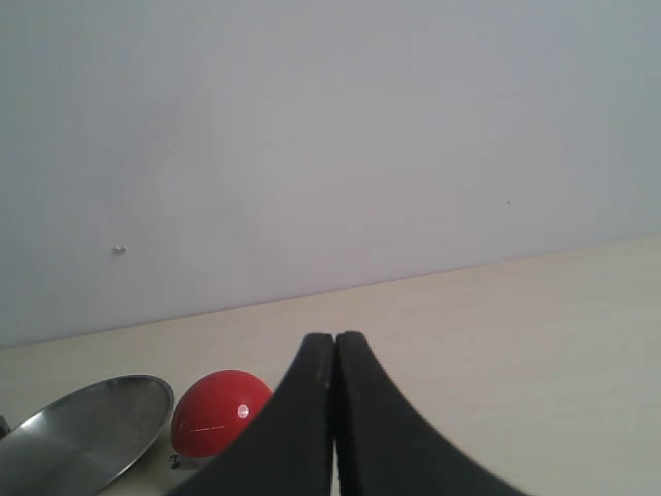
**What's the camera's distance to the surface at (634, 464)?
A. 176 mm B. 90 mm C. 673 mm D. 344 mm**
D

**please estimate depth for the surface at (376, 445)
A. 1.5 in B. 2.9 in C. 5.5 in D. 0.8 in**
B

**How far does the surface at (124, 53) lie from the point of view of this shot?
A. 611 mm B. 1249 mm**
A

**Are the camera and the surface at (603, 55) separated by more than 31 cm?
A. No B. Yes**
B

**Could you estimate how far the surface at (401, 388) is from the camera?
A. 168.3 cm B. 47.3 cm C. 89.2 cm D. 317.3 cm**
B

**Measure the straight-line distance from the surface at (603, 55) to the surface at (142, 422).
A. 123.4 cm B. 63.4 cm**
B

